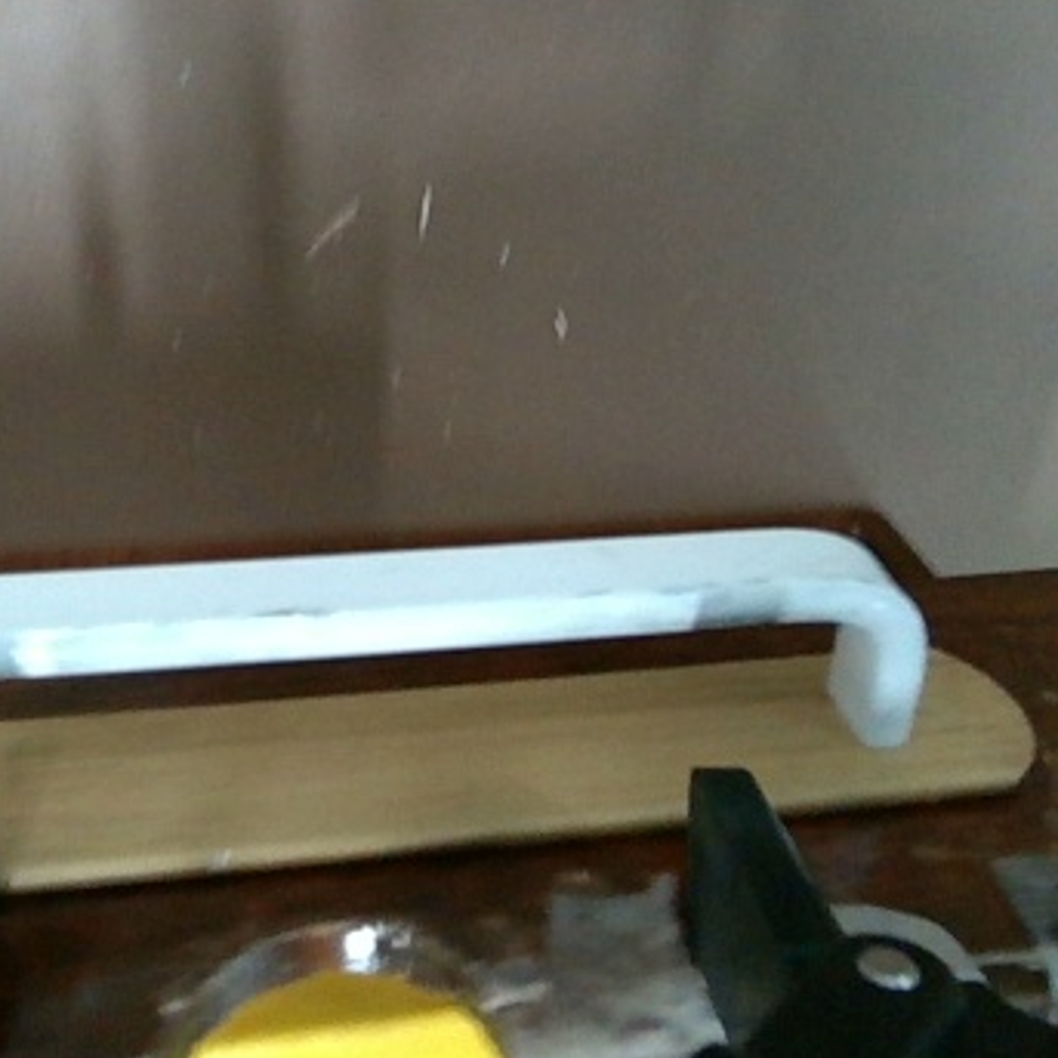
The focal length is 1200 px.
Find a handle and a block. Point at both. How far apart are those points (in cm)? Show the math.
Handle: pixel (285, 612), depth ≈ 14.6 cm
Block: pixel (337, 1047), depth ≈ 12.7 cm
Gap in the image plane ≈ 4.3 cm
Depth gap = 14.6 − 12.7 = 1.9 cm
Distance = √(gap in the image plane² + depth gap²) = √(4.3² + 1.9²) = 4.7 cm
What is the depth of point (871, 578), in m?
0.169
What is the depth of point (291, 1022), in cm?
13.0
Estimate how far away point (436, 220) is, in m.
0.290
